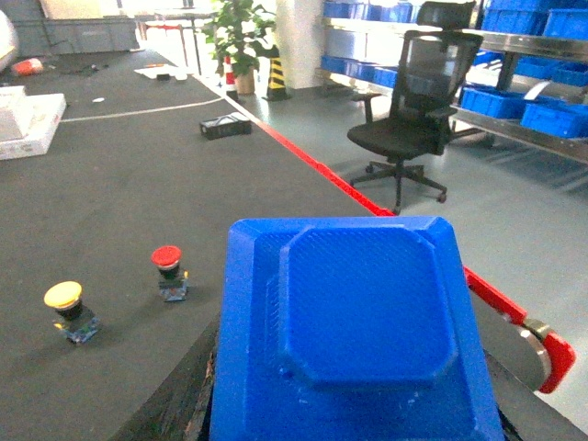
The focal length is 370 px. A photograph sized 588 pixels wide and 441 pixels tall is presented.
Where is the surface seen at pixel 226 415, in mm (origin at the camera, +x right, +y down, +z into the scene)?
(-13, 31, 61)

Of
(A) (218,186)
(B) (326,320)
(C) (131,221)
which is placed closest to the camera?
(B) (326,320)

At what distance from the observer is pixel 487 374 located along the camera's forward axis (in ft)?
0.21

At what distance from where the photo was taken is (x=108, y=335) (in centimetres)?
48.8

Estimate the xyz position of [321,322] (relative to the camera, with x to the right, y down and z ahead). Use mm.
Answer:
(3, 15, 61)

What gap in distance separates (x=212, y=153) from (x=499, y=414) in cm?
103.9

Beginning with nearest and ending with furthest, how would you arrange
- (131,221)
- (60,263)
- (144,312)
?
1. (144,312)
2. (60,263)
3. (131,221)

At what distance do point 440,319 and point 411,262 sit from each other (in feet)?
0.04

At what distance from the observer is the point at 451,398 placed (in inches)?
2.44

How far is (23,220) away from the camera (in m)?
0.74

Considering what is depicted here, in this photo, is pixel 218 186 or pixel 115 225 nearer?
pixel 115 225

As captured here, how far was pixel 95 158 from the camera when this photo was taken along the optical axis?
100.8cm

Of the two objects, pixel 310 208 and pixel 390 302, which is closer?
pixel 390 302

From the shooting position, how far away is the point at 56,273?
1.972 feet

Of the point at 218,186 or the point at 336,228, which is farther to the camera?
the point at 218,186

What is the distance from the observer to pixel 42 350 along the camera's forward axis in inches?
18.49

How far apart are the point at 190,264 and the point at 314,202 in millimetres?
306

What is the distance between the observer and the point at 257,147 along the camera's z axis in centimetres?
107.0

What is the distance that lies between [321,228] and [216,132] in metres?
1.12

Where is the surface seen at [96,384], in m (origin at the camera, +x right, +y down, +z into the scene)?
(-0.241, 0.180, 0.430)

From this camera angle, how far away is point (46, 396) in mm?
418

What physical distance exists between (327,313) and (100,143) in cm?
123.3

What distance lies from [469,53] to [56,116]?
207.3 cm
